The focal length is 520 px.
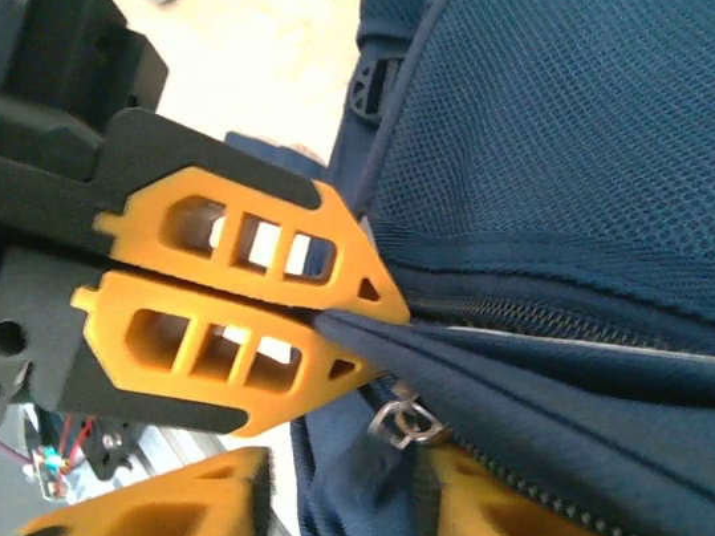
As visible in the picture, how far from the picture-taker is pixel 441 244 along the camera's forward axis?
13.8cm

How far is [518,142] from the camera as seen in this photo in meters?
0.135

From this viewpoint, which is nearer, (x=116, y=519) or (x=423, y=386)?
(x=116, y=519)

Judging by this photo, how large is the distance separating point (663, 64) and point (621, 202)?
0.037 metres

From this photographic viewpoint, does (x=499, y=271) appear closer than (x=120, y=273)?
No

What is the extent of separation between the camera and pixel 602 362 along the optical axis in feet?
0.286

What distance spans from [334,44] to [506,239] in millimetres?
244

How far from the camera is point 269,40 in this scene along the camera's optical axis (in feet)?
1.167

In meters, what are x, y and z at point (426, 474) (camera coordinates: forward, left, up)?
(0.080, -0.011, -0.032)

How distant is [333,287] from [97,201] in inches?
1.81

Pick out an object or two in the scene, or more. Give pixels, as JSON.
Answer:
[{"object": "slider ring", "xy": [403, 421]}]

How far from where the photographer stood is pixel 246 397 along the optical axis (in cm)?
10.1

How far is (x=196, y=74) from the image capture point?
39.5 cm

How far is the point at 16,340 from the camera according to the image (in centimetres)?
9.1

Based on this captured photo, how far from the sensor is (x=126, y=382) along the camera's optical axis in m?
0.092

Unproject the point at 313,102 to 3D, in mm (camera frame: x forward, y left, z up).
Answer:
(324, 27, 102)

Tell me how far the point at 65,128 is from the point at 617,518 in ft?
0.312

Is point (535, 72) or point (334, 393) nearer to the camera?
point (334, 393)
